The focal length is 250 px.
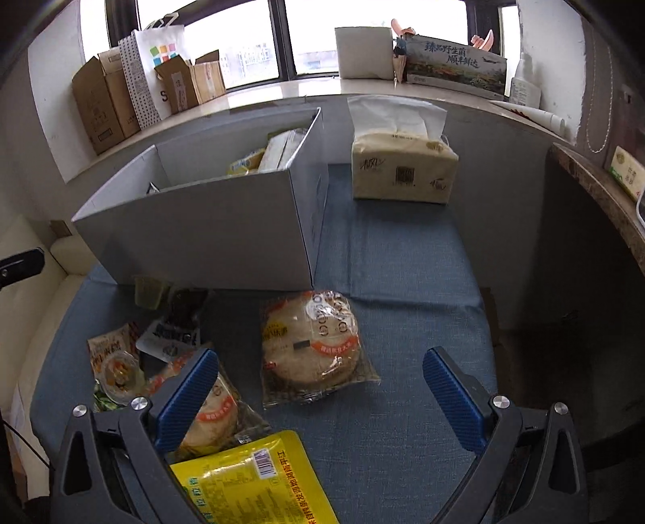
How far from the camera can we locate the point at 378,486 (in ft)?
0.384

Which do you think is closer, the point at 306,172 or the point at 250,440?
the point at 250,440

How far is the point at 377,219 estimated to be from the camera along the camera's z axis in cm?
28.6

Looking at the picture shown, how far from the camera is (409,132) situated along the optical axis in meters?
0.263

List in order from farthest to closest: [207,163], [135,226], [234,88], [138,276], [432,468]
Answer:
[234,88] > [207,163] > [138,276] > [135,226] > [432,468]

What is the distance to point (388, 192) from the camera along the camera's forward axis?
0.981 ft

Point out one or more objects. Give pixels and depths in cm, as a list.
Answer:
- yellow packet [250,480]: 11.6 cm
- round cake packet [315,347]: 16.9 cm
- box [202,234]: 18.3 cm
- tissue pack [403,169]: 27.0 cm

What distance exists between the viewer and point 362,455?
13.4 cm

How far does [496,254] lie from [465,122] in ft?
1.093

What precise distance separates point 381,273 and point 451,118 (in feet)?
1.019

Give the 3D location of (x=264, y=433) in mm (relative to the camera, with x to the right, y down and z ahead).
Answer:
(-38, 110, 148)

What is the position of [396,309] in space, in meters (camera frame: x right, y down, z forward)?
(0.067, 0.026, 0.205)

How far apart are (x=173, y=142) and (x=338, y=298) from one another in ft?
1.179

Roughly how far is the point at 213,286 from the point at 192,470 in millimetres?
175

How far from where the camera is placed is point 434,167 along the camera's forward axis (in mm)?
256

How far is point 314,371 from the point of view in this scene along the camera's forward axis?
16.1 centimetres

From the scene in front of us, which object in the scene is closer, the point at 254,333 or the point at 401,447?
the point at 401,447

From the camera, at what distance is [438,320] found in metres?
0.193
